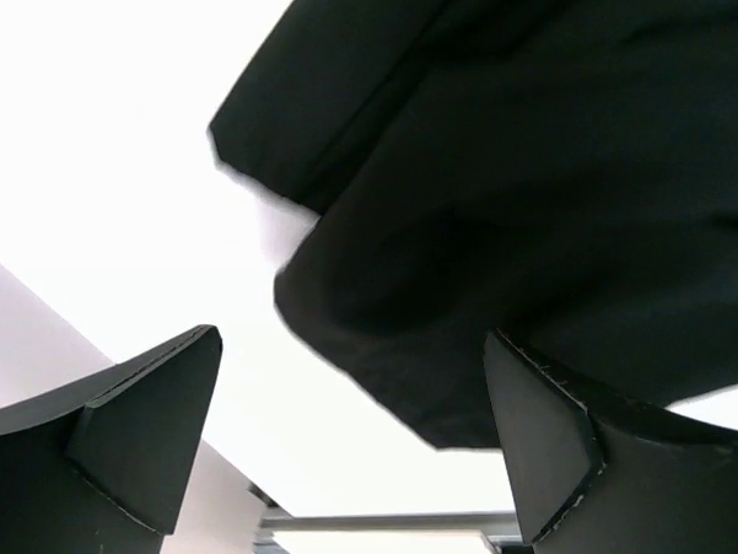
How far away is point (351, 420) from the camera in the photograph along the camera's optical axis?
0.913 feet

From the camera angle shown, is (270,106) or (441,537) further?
(441,537)

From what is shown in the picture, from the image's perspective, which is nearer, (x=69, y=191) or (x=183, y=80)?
(x=183, y=80)

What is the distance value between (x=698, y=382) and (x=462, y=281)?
97 mm

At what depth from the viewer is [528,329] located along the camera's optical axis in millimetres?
176

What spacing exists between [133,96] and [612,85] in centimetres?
14.9

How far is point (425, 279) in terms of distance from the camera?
0.570 feet

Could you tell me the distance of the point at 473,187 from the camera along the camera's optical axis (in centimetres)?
14.5

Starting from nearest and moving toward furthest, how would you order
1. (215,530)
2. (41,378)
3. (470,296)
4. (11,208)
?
(470,296)
(11,208)
(41,378)
(215,530)

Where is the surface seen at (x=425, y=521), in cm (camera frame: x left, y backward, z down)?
(-4.2, -35.4, 18.2)

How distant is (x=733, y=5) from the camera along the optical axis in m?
0.11

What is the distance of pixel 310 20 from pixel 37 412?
0.11m

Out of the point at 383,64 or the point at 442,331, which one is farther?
the point at 442,331

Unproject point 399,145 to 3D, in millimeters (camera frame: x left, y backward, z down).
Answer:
(-9, -142, -39)

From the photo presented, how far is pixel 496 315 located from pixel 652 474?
0.12 meters

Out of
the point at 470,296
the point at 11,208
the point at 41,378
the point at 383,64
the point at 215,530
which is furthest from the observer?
the point at 215,530

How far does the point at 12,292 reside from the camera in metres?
0.26

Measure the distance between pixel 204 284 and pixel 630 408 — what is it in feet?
0.61

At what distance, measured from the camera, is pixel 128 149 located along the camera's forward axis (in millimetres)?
179

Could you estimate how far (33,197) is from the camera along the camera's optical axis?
206 mm

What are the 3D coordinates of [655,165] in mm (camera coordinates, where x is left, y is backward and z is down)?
(-79, -132, -31)

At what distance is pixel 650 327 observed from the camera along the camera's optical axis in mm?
164

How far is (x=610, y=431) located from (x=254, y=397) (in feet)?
0.78
